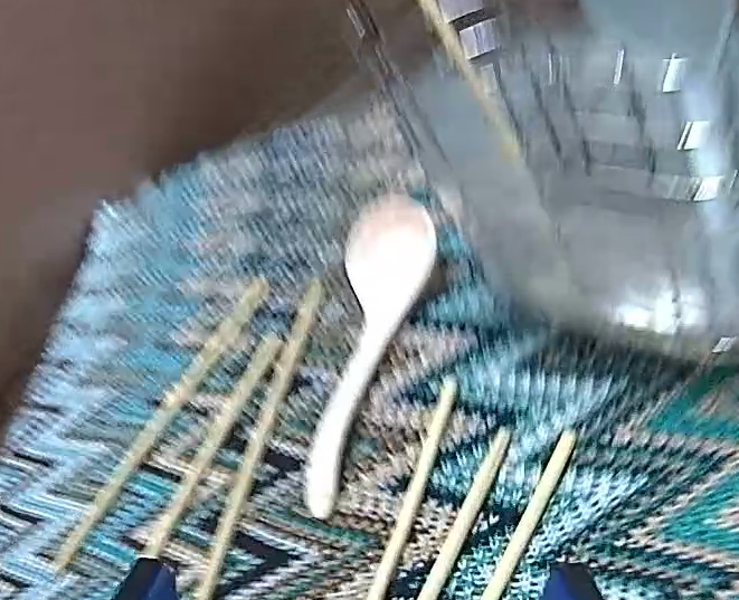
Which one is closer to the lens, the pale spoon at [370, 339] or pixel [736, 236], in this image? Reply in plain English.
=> Of the pale spoon at [370, 339] and pixel [736, 236], the one in front from the camera's view is pixel [736, 236].
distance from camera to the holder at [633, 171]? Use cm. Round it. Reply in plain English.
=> From the viewpoint of this photo, the holder at [633, 171] is 20 cm away.
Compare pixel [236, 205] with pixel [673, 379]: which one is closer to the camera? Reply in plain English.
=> From the camera's viewpoint, the closer of pixel [236, 205] and pixel [673, 379] is pixel [673, 379].
